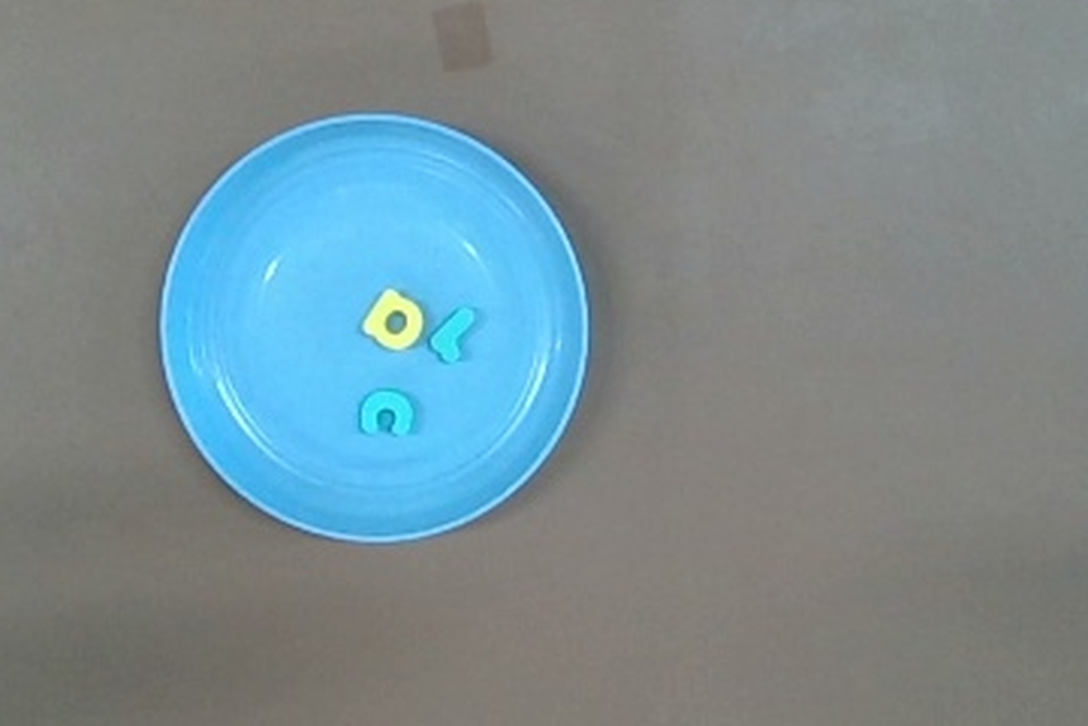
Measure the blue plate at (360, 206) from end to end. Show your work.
True span: about 19.8 cm
Endpoints: (373, 115), (373, 540)
Span in pixels = 540 - 115 = 425 px
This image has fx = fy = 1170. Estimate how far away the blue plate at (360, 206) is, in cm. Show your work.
Depth = focal length * true span / span in pixels = 1170 * 19.8 / 425 = 54.5 cm
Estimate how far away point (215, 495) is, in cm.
57.3
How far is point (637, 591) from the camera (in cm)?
57.1
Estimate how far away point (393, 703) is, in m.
0.580
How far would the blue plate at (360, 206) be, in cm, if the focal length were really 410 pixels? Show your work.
Depth = focal length * true span / span in pixels = 410 * 19.8 / 425 = 19.1 cm
